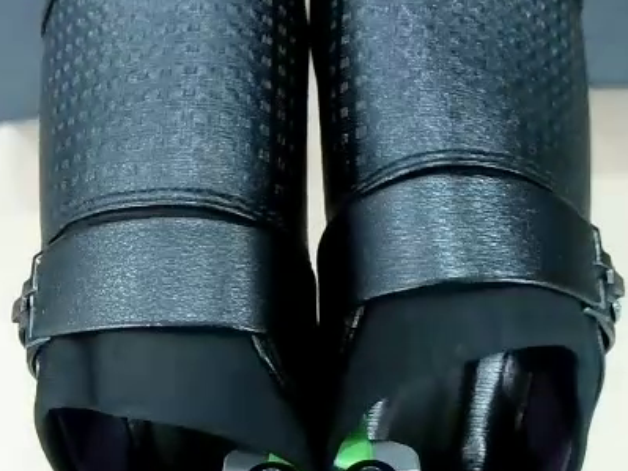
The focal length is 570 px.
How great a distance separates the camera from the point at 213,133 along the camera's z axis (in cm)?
12.3

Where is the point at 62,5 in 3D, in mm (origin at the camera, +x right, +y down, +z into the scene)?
(-67, -61, 133)

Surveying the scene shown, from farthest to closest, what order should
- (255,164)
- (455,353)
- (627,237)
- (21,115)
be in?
(627,237)
(21,115)
(255,164)
(455,353)

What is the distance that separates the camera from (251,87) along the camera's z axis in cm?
12.8

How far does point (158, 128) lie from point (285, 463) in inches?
3.01

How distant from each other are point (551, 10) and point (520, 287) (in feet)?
0.231

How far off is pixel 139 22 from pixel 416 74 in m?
0.066

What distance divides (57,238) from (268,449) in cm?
6.6

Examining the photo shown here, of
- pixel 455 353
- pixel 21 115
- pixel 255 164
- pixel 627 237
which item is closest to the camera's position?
pixel 455 353

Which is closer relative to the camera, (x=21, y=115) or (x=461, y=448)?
(x=461, y=448)

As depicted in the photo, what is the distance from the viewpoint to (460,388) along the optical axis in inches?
4.90

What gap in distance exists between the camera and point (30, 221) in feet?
1.245

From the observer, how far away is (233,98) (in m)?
0.126

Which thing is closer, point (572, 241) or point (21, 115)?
point (572, 241)

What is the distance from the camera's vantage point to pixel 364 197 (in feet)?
0.408

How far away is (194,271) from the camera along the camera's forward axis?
11.1 centimetres

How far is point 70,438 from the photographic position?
0.116 meters

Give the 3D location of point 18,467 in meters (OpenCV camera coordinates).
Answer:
(-0.233, 0.179, 0.379)

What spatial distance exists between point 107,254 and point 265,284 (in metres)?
0.033

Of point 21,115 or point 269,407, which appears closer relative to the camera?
point 269,407

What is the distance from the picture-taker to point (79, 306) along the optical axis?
0.110 meters

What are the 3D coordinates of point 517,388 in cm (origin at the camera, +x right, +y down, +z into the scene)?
(4.8, 3.6, 12.5)
